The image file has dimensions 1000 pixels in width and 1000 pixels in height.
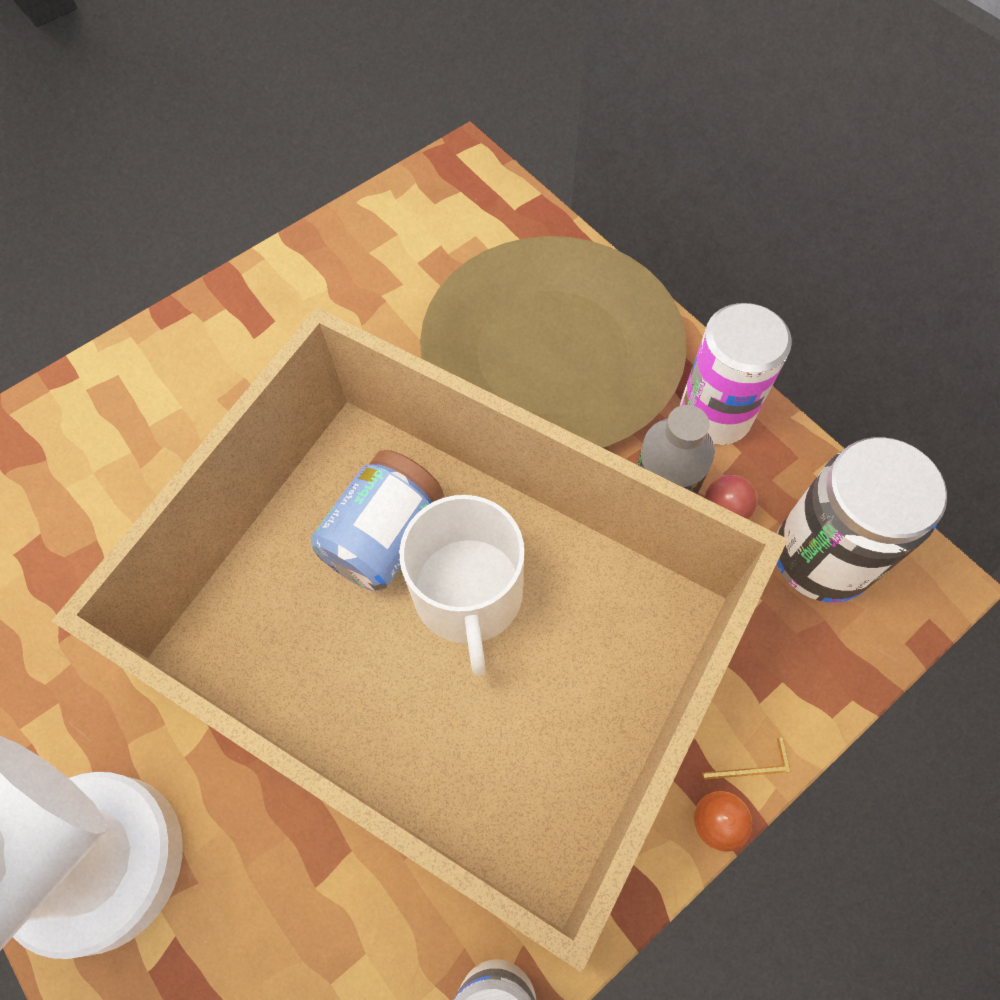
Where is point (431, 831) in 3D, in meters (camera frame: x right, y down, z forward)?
(-0.050, 0.241, 0.591)

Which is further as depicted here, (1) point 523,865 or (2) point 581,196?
(2) point 581,196

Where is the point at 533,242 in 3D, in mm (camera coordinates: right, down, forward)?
(33, -254, 801)

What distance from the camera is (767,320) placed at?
634 millimetres

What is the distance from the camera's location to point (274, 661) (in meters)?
0.646

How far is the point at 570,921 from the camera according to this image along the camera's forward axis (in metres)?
0.536

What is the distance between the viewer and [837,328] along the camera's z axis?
0.900 m

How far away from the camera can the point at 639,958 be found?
1198 mm

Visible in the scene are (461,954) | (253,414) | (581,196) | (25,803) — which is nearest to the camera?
(25,803)

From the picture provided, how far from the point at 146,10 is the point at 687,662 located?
91.98 inches

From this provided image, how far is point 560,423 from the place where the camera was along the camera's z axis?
72.9 centimetres

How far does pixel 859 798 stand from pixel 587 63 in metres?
1.143

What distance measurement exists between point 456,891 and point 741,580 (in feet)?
0.997

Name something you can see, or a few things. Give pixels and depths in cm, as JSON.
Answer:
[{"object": "hex key", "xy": [754, 771], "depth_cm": 60.3}, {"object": "mug", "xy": [464, 570], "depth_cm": 67.2}]

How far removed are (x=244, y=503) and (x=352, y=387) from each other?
0.451 ft

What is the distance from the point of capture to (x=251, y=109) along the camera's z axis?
197.9 centimetres

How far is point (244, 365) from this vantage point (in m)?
0.771

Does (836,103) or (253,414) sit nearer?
(253,414)
